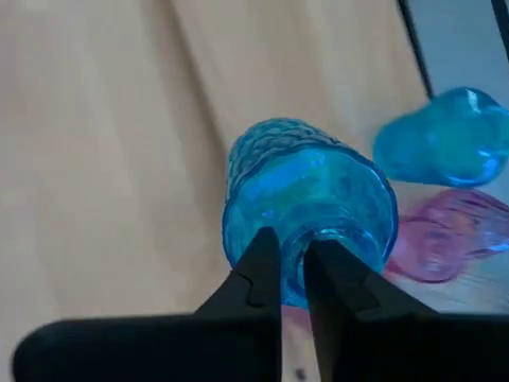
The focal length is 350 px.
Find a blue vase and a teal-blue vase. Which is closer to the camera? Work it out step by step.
Blue vase: at (309, 190), depth: about 11.3 cm
Teal-blue vase: at (445, 146), depth: about 23.8 cm
Compare the depths: 11.3 < 23.8
Answer: blue vase
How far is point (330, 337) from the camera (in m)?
0.074
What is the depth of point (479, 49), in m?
1.372
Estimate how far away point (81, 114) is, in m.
0.296
